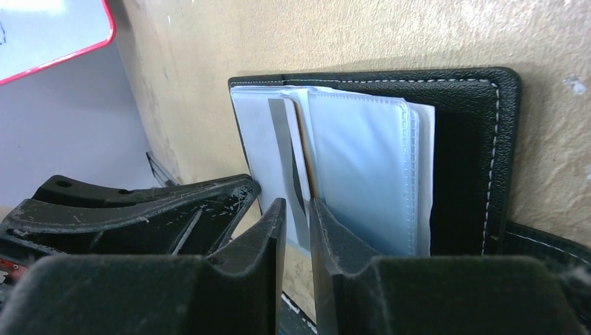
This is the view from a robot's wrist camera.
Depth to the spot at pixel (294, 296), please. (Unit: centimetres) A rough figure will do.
about 24 centimetres

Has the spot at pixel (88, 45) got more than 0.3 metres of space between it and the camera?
yes

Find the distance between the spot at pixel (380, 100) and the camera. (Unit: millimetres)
about 95 millimetres

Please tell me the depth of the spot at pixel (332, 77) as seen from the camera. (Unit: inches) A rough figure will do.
about 5 inches

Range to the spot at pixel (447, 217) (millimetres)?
about 93 millimetres

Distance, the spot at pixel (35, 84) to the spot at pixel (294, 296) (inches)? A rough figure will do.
about 25 inches

